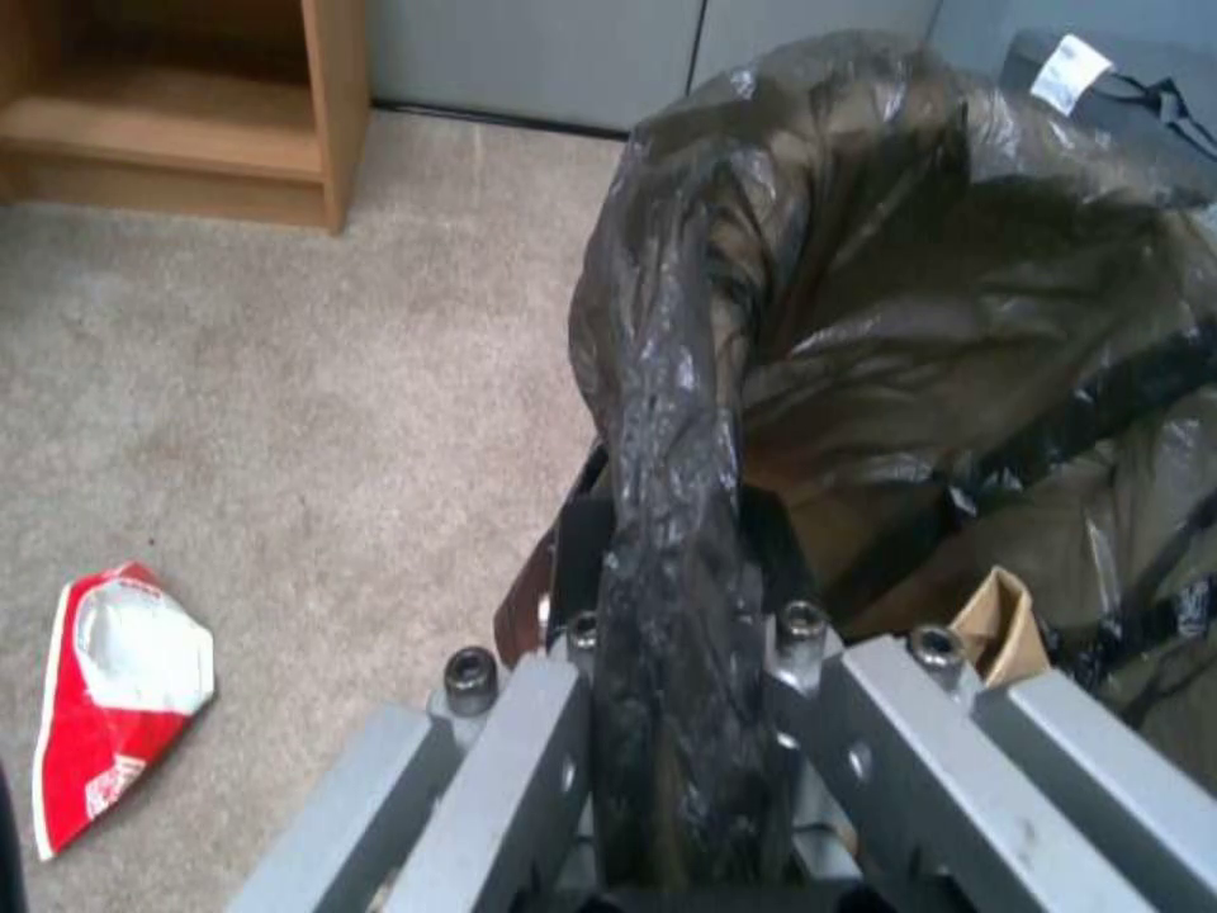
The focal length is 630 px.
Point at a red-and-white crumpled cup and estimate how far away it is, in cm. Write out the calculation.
Location: (115, 698)
Opposite edges: (42, 705), (186, 725)
Size in the image = √((186 - 42)² + (725 - 705)²) = 145 px
Real size ≈ 11.4 cm
Distance = focal length × real size / size in the image = 630 × 11.4 / 145 = 49.5 cm
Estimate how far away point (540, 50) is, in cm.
113.0
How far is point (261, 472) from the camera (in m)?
0.65
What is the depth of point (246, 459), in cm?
66.0
